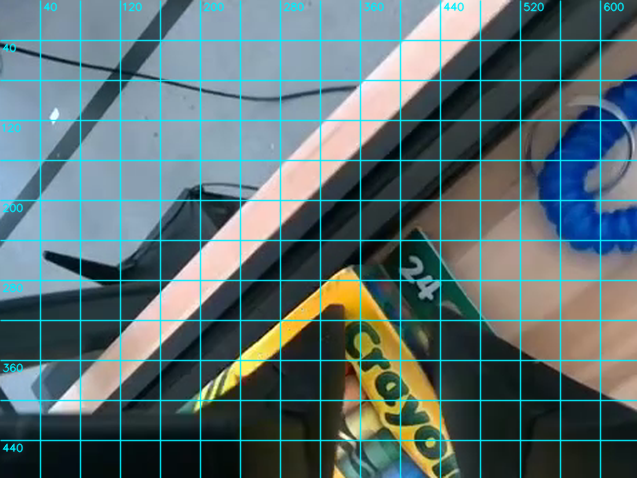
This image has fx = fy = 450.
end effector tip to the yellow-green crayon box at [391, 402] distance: 0.017 m
